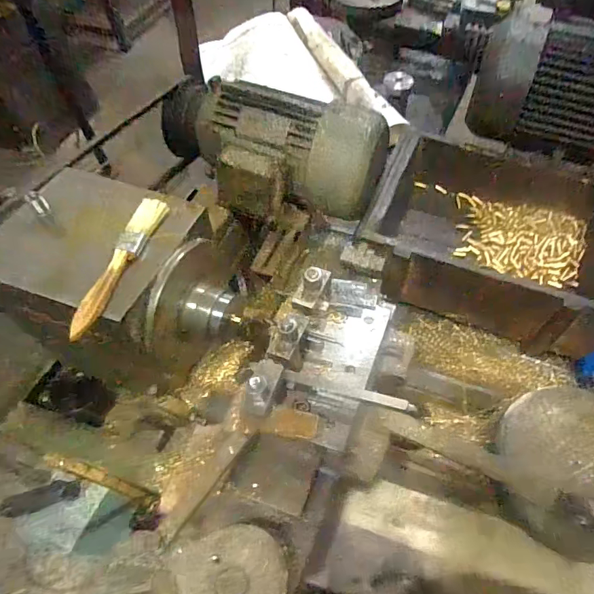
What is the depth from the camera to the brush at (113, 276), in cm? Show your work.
Opposite edges: (161, 199), (69, 339)
Actual span parallel to the image plane ≈ 15.5 cm
Span in pixels = √((161 − 69)² + (339 − 199)²) = 168 px
Focal length ≈ 430 px
Depth = focal length × actual span / span in pixels = 430 × 15.5 / 168 = 39.7 cm
